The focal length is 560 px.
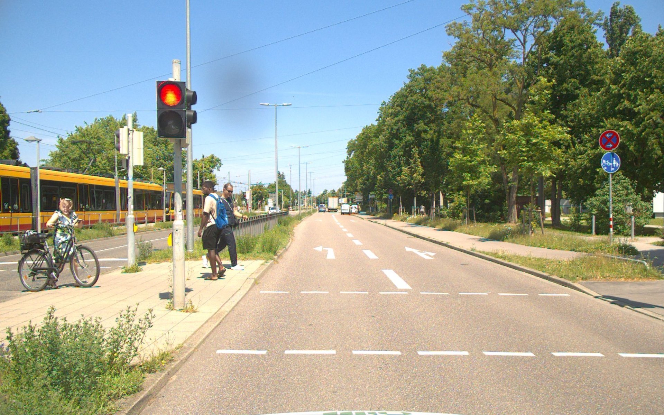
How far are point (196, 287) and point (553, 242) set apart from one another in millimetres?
13350

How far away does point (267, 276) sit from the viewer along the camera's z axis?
11.9m

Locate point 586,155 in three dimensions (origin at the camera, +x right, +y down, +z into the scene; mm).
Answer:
(13689, -2535, 30722)

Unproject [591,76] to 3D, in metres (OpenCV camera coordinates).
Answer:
(16.52, -7.88, 36.24)

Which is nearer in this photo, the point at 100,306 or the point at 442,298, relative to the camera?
the point at 100,306

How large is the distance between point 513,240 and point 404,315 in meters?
15.1

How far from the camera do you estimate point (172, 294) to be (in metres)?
9.01

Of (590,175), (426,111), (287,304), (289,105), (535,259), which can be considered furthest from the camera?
(426,111)

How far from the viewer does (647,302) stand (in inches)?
348

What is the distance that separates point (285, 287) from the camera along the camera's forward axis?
1037 cm

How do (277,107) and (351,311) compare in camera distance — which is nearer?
(351,311)

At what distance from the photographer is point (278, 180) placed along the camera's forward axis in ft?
137

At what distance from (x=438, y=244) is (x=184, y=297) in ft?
51.6

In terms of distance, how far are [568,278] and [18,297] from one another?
9.97 meters

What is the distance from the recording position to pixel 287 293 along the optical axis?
969 centimetres

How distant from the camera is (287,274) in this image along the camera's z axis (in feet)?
40.3

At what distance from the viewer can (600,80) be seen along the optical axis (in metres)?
37.2

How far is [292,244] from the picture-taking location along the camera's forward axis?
71.7ft

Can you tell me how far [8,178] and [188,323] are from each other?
22.8 m

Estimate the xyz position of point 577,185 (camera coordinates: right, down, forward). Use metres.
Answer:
(13.65, -1.00, 31.72)

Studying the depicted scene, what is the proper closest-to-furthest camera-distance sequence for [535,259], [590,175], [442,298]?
[442,298] → [535,259] → [590,175]

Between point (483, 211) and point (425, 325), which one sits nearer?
point (425, 325)

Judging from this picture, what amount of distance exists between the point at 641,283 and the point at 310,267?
7.13 m
